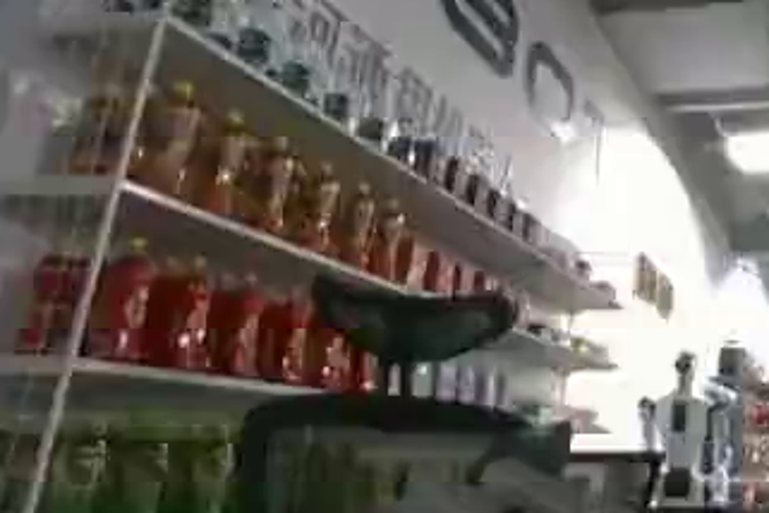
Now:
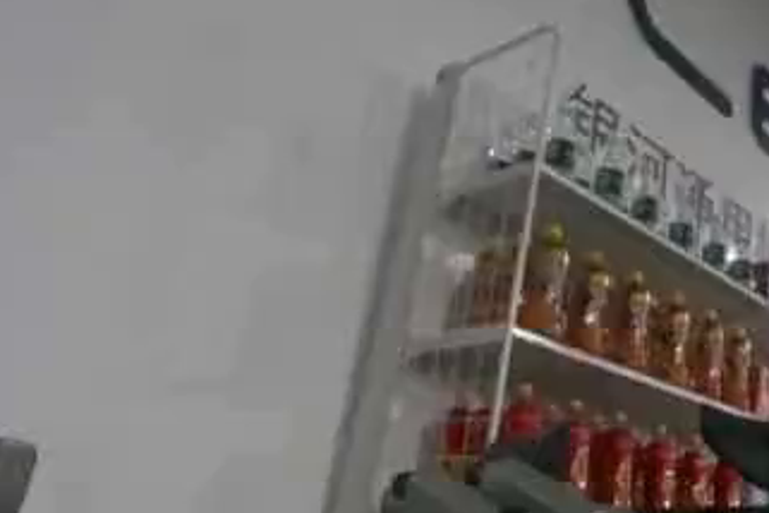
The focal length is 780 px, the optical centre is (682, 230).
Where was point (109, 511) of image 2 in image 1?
out of view
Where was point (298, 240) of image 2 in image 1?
out of view
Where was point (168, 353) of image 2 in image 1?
out of view
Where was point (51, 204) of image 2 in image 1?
out of view
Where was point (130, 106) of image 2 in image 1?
out of view
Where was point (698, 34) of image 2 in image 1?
out of view
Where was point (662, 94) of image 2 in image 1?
out of view
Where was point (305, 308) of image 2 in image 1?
out of view
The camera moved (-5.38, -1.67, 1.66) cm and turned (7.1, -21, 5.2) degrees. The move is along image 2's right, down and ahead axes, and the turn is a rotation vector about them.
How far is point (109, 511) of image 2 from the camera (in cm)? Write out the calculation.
In image 1: out of view, so can't triangulate
Estimated depth ~ 49.4 cm
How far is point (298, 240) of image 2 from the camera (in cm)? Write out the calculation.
In image 1: out of view, so can't triangulate
Estimated depth ~ 64.2 cm
